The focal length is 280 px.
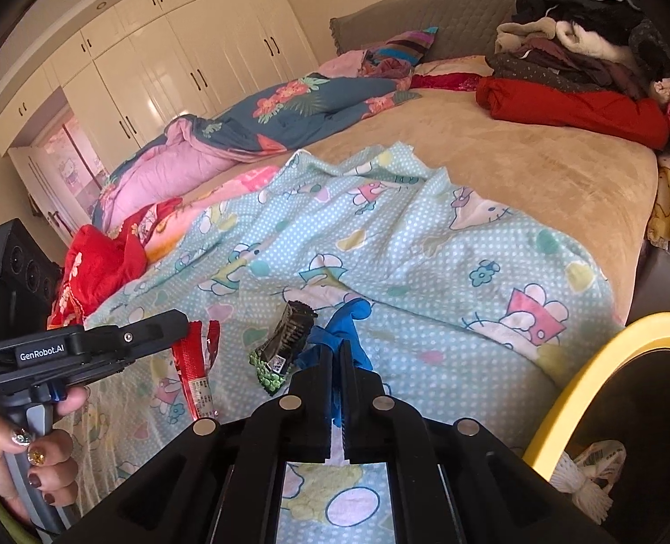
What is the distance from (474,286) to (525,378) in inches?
3.36

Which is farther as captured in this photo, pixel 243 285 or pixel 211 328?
pixel 243 285

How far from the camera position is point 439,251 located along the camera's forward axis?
234 mm

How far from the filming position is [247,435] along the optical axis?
6.2 centimetres

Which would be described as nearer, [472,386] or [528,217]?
[472,386]

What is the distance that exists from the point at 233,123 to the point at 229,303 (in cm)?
88.1

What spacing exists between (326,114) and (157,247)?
0.627 meters

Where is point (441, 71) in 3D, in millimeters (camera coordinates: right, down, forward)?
(468, -892, 904)

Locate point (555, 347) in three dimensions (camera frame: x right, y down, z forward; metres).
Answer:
(0.153, 0.051, 0.139)

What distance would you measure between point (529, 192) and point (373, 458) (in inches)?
13.71

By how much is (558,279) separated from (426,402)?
14.4 cm

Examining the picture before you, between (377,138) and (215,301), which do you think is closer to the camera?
(215,301)

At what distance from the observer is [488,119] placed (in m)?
0.497

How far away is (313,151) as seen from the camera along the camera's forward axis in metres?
0.695

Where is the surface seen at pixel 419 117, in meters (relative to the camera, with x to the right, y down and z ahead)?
(0.229, -0.423, 0.636)

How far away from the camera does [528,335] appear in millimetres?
151

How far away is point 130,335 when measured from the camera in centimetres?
11.7

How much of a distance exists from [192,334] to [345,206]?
10.15 inches

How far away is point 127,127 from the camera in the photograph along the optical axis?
1.719 meters

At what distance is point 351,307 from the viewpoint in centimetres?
15.0

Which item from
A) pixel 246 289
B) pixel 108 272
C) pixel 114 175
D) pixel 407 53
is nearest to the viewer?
pixel 246 289

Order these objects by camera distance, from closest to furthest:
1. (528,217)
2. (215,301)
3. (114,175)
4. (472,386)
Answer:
(472,386) < (528,217) < (215,301) < (114,175)

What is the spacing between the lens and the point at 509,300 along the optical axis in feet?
0.573
